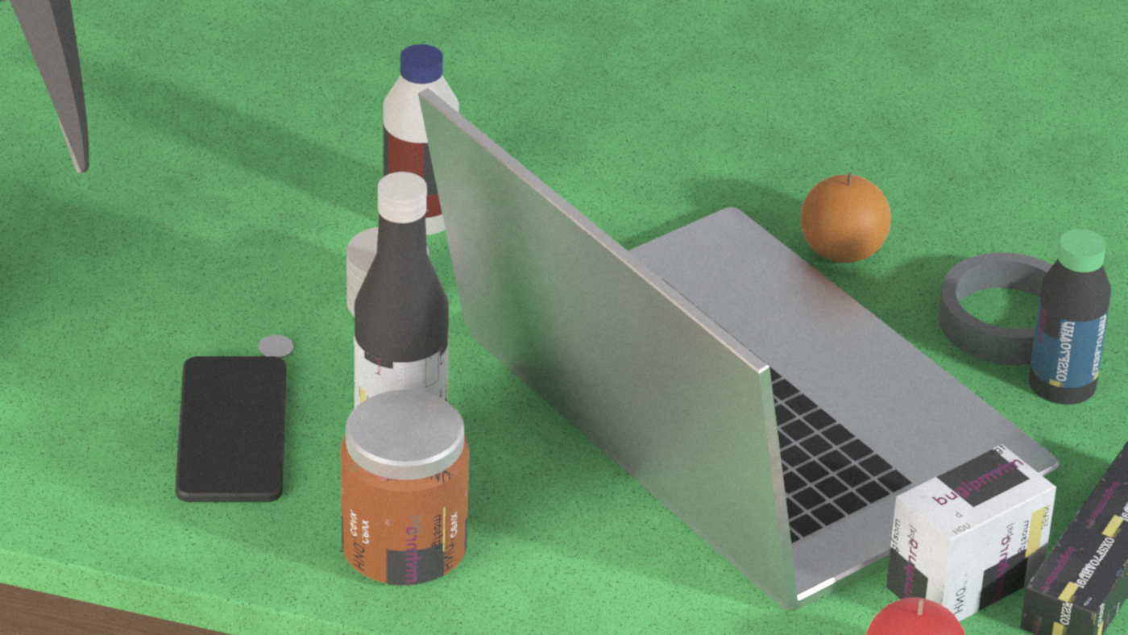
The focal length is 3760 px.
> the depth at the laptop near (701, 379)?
2.29 metres
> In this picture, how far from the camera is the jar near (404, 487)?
2.32 metres
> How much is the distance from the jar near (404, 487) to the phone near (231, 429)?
0.20 metres
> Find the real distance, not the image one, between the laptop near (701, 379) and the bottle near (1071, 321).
0.33 metres
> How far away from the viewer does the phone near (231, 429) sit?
2.48 metres
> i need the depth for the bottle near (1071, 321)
2.50 metres
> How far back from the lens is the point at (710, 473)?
2.36 metres
